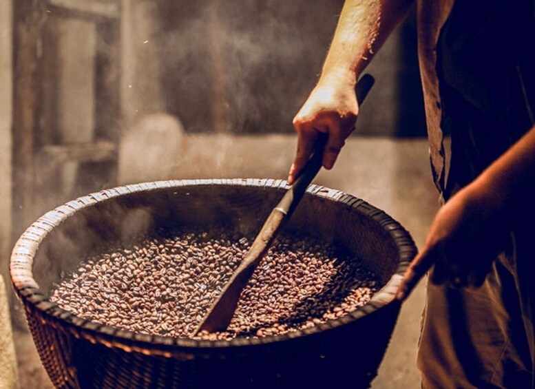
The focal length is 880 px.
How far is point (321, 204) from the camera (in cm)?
160.8
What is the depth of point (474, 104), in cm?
135.6
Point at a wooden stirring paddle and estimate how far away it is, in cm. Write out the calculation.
Location: (270, 231)
Edge pixels: (195, 334), (369, 76)
Apparent size = √((369 − 195)² + (334 − 76)²) = 311 px
Physical size ≈ 49.6 cm
Distance from the camera = focal length × physical size / apparent size = 880 × 49.6 / 311 = 140.3 cm
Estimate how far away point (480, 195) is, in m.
1.14
